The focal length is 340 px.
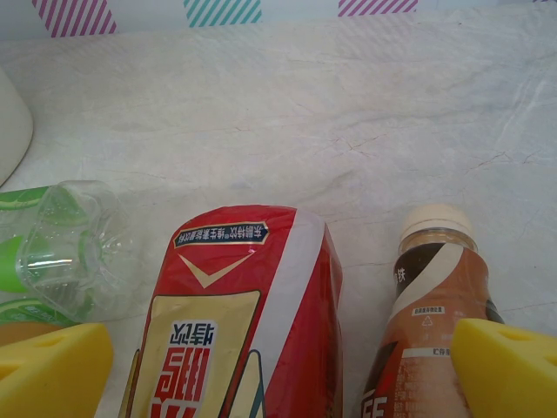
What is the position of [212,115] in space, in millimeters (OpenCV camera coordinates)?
(-50, -77, 278)

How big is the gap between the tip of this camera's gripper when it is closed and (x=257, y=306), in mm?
12

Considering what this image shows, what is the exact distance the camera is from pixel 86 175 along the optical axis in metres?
0.244

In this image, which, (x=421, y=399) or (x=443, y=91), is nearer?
(x=421, y=399)

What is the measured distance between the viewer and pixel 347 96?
0.917 feet

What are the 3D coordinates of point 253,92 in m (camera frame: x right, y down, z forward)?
(-0.018, -0.101, 0.294)

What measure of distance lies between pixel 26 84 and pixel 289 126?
0.911 ft

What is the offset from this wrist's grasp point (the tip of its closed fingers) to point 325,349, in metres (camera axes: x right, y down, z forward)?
(0.014, 0.008, 0.011)

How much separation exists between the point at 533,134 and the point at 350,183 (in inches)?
5.36

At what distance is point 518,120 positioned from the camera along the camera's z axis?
9.59 inches

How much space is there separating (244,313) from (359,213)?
0.402ft

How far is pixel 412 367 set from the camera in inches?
4.07

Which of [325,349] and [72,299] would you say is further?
[72,299]

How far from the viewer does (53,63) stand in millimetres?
361

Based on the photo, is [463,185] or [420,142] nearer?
[463,185]

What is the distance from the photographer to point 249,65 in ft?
1.062

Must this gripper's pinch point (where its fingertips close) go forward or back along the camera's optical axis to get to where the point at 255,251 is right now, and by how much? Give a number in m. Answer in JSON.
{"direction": "forward", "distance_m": 0.019}

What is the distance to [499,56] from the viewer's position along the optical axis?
0.299 meters

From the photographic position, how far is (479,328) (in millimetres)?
82

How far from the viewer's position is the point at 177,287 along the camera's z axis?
0.370ft

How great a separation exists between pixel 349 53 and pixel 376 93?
7.1 cm

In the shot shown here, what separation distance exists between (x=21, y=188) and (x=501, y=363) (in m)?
0.286

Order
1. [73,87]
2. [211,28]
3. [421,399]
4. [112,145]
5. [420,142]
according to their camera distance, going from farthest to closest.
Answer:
[211,28] > [73,87] > [112,145] > [420,142] > [421,399]

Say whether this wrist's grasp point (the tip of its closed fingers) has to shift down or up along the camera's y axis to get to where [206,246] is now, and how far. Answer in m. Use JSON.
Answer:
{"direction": "up", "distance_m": 0.022}

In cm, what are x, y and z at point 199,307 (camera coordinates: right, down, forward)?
(-2.3, 3.0, 10.5)

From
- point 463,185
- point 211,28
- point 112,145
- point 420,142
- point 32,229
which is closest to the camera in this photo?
point 32,229

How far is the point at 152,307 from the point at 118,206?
13.1 centimetres
